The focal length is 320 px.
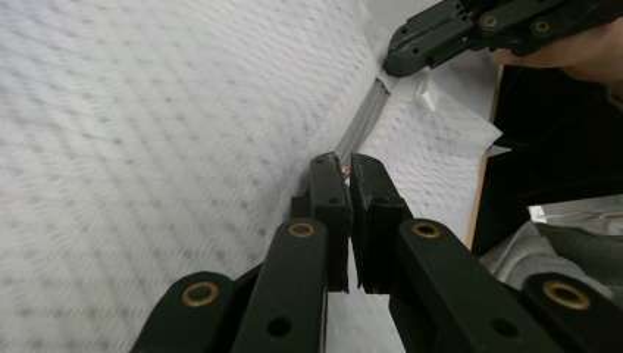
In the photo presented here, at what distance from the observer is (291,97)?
13.1 centimetres

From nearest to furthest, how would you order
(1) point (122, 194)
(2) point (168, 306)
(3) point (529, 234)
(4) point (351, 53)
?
(2) point (168, 306), (1) point (122, 194), (4) point (351, 53), (3) point (529, 234)

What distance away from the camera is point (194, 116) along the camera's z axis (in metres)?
0.11

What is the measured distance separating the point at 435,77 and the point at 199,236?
0.17 metres

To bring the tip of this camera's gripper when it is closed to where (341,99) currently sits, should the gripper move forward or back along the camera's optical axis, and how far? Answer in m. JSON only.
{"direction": "forward", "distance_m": 0.032}

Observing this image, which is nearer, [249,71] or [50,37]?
[50,37]

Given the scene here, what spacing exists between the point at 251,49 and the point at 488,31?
107 millimetres

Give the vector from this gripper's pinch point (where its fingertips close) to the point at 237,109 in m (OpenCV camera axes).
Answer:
(-0.037, -0.032, 0.003)

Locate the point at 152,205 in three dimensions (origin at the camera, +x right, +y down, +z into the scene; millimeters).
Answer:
(-48, 8, 95)

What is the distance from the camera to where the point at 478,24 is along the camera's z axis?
14.5cm

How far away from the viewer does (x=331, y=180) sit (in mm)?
90

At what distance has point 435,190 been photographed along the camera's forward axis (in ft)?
0.54

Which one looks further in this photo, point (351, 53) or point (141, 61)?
point (351, 53)

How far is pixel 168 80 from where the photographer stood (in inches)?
4.19

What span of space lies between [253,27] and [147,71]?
0.158 ft

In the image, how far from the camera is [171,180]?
9.9 cm

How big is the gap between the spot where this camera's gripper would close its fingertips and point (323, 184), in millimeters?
27

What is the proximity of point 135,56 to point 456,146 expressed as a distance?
16.0cm

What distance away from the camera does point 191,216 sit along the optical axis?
100 millimetres

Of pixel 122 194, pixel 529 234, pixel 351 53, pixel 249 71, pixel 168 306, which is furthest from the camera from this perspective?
pixel 529 234

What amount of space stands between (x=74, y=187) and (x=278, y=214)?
2.31 inches

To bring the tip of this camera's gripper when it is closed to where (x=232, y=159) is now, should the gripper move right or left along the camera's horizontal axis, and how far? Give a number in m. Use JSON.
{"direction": "left", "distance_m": 0.037}

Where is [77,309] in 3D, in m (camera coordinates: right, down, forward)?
(-0.060, 0.034, 0.081)

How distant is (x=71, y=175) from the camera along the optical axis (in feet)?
0.28

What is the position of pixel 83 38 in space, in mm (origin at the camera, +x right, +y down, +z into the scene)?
(-70, -42, 96)

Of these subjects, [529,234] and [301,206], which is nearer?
[301,206]
